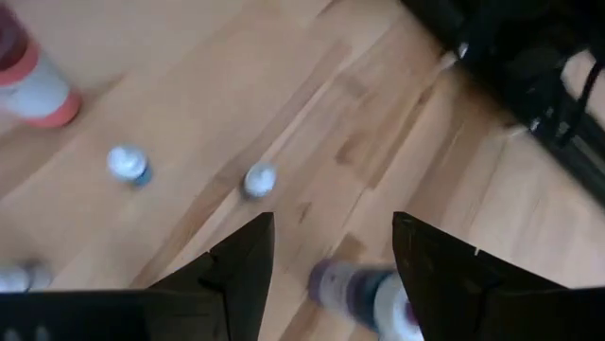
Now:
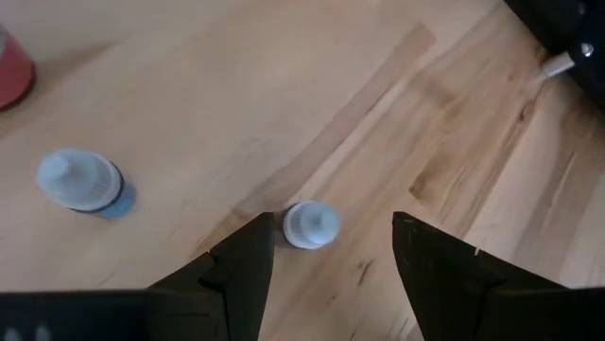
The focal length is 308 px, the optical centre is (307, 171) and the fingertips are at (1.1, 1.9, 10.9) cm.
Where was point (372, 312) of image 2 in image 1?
[310, 238]
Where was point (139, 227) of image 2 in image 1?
[156, 190]
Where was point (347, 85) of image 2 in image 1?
[287, 88]
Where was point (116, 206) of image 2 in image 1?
[143, 177]
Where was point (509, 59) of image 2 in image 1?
[411, 57]
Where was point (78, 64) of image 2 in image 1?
[107, 90]
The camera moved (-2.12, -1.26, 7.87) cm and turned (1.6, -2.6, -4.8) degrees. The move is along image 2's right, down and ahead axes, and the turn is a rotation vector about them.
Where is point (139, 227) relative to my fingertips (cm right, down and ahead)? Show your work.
In image 1: (156, 190)
Lens distortion: small
Without the rotation = (156, 190) rotated by (-1.6, 2.6, 4.8) degrees = (171, 186)
Shift in y = 186 - 227 = -41 px
Pixels from centre = 186 - 171 = 15 px
Depth = (focal length * move down - pixels from centre * move ahead) / shift = (308 * (-1.26) - 15 * 7.87) / (-41) = (-388.08 - 118.05) / (-41) = -506.13 / (-41) = 12.3 cm
Right of the camera = (x - centre x) * depth / focal length = (139 - 307) * 12.3 / 308 = -6.7 cm
Down from the camera = (y - centre y) * depth / focal length = (227 - 171) * 12.3 / 308 = 2.2 cm
From the fingertips = (right, down, depth) - fingertips = (-6.7, 2.2, 12.3) - (1.1, 1.9, 10.9) = (-7.8, 0.3, 1.4) cm
Would the fingertips close on that exact spot? no
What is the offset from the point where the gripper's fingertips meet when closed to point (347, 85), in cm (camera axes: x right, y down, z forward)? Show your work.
In image 1: (287, 88)
Lens distortion: small
Without the rotation = (287, 88) rotated by (-1.6, 2.6, 4.8) degrees = (308, 96)
Shift in x = 308 - 347 = -39 px
Pixels from centre = 308 - 307 = 1 px
Depth = (focal length * move right - pixels from centre * move ahead) / shift = (308 * (-2.12) - 1 * 7.87) / (-39) = (-652.96 - 7.87) / (-39) = -660.83 / (-39) = 16.9 cm
Right of the camera = (x - centre x) * depth / focal length = (347 - 307) * 16.9 / 308 = 2.2 cm
Down from the camera = (y - centre y) * depth / focal length = (85 - 171) * 16.9 / 308 = -4.7 cm
From the fingertips = (right, down, depth) - fingertips = (2.2, -4.7, 16.9) - (1.1, 1.9, 10.9) = (1.1, -6.6, 6.0) cm
Would the fingertips close on that exact spot? no
